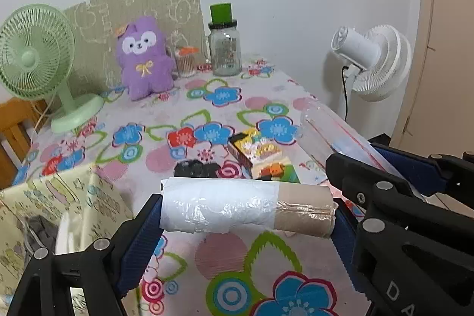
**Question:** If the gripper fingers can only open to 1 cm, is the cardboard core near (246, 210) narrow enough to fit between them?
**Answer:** no

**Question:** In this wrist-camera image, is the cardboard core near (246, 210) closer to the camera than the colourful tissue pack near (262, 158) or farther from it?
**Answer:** closer

